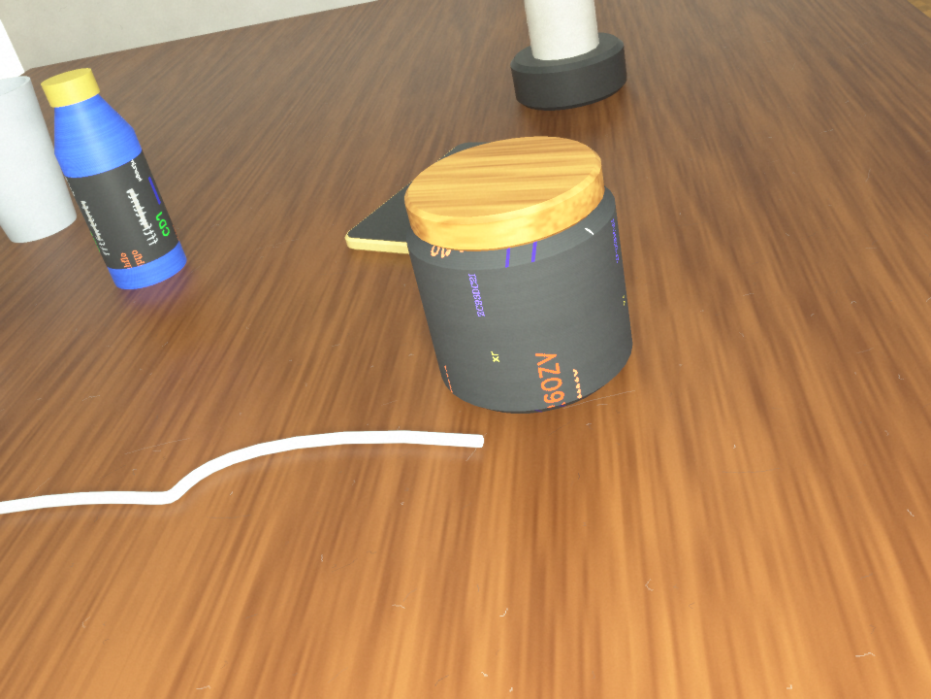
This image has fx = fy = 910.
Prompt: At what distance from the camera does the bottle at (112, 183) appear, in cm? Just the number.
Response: 55.5

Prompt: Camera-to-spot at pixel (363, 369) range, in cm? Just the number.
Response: 45.3

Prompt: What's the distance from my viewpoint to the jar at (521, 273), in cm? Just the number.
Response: 35.1

